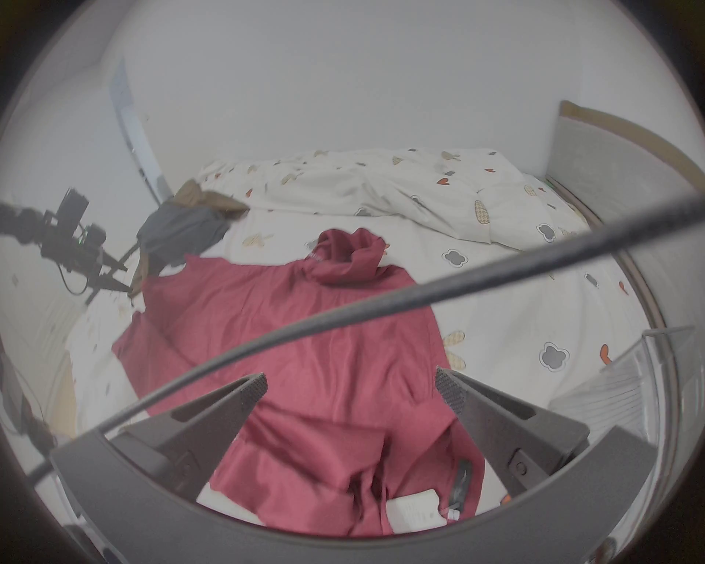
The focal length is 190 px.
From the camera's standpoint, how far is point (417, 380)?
0.624 ft

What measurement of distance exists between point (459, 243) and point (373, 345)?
0.270 metres

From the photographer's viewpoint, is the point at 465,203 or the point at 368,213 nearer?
the point at 465,203

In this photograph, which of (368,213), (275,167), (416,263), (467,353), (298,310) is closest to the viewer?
(467,353)

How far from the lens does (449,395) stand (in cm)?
7.9

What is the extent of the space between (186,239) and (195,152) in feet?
4.092

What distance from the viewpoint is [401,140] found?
71.3 centimetres

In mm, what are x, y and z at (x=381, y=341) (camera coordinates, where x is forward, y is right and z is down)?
(221, 35, 70)

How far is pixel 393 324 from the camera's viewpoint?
8.99 inches

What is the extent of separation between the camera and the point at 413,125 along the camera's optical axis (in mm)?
654

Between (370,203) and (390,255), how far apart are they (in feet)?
0.574

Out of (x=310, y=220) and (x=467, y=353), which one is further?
(x=310, y=220)

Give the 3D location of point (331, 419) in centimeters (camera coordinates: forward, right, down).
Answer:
(17.4, -2.2, 14.3)

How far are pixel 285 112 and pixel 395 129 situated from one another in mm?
555

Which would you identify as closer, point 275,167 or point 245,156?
point 275,167

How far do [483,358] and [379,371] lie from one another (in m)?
0.130

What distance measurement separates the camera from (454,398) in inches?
2.93

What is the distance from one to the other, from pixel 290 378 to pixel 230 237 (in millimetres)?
468

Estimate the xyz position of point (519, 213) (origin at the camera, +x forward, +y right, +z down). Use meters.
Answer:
(0.294, 0.337, -0.139)

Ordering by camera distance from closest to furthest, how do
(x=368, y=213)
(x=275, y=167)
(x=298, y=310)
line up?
1. (x=298, y=310)
2. (x=368, y=213)
3. (x=275, y=167)

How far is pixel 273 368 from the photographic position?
22.1 cm

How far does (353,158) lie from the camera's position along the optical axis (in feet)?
2.233

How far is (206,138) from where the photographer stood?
35.51 inches
